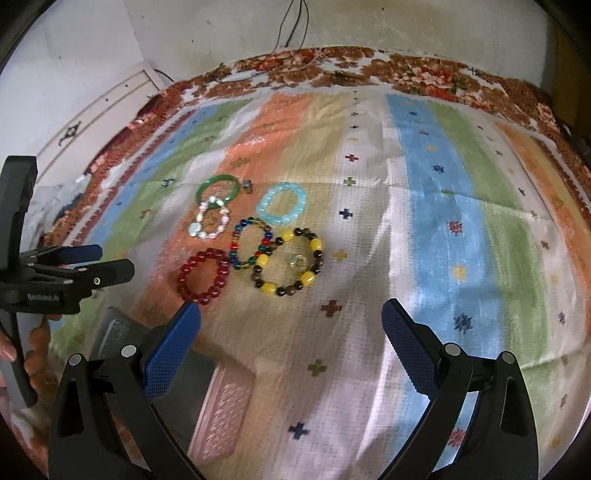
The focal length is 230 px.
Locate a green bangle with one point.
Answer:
(217, 178)

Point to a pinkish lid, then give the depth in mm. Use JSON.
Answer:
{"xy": [224, 405], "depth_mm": 120}

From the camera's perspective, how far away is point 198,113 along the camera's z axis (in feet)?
1.986

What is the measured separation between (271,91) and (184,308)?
2.302 ft

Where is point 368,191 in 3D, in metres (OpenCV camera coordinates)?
(0.095, -0.065, 0.279)

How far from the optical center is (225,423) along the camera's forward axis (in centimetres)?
11.8

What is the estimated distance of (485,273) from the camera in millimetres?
189

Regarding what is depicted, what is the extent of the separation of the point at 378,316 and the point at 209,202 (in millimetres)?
265

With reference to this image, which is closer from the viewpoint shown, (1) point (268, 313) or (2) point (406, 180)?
(1) point (268, 313)

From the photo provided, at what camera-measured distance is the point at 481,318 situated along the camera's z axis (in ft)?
0.536

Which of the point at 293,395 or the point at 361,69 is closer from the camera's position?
the point at 293,395

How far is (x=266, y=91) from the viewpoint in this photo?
601 millimetres

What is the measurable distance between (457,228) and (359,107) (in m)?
0.363

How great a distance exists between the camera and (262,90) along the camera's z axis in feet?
2.034

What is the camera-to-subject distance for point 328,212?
0.890ft

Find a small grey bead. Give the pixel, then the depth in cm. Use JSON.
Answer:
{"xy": [248, 186], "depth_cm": 31.9}

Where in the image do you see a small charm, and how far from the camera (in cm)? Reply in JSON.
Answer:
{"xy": [297, 262], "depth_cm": 24.0}

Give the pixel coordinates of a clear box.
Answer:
(192, 369)

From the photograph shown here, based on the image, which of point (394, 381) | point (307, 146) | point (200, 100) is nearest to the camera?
point (394, 381)

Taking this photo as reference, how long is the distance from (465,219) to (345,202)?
16.5 cm

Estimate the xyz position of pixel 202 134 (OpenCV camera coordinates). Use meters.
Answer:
(-0.232, -0.270, 0.490)

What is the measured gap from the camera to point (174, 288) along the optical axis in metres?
0.245
